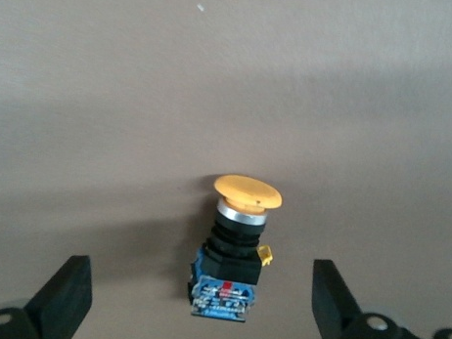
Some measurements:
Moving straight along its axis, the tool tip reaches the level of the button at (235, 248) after 4.5 centimeters.
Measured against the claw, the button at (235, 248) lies right.
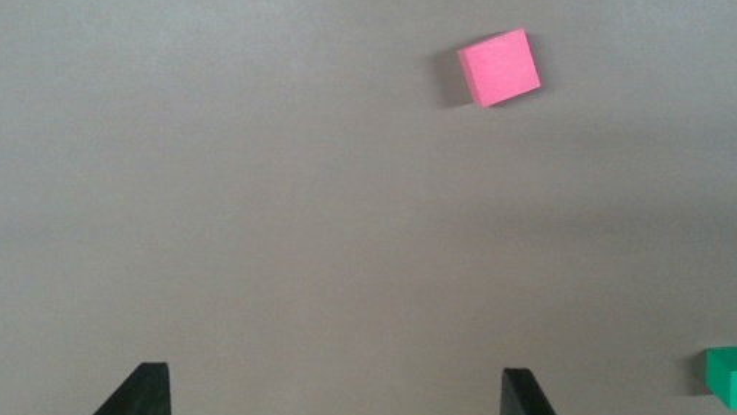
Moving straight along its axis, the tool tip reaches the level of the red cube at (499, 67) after 39.4 centimeters.
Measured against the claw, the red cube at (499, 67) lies right.
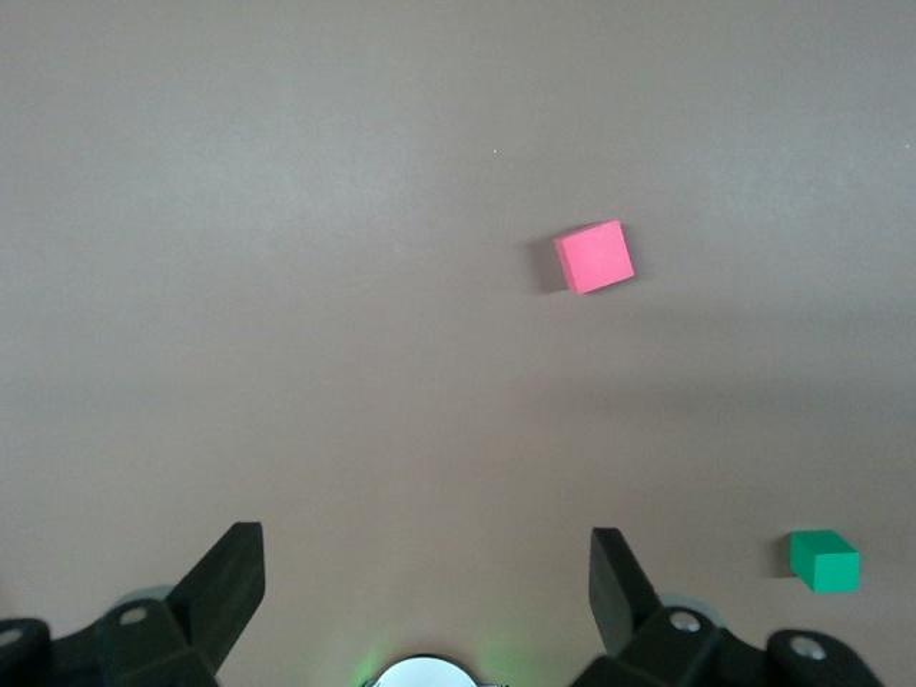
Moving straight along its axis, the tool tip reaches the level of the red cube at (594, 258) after 40.7 centimeters.
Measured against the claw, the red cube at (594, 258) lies right.
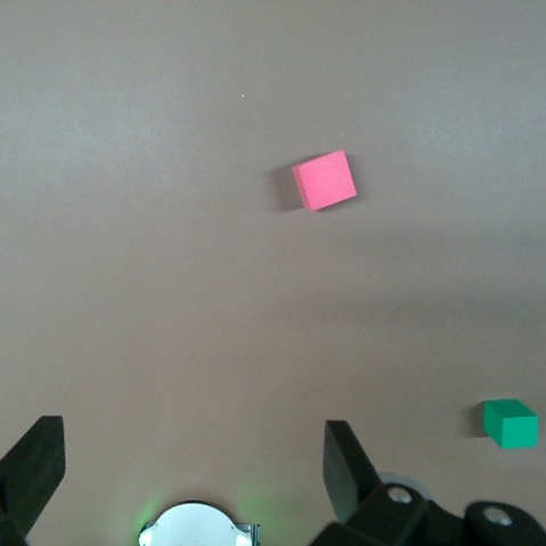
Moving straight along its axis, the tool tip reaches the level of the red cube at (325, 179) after 40.0 centimeters.
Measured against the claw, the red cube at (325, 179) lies right.
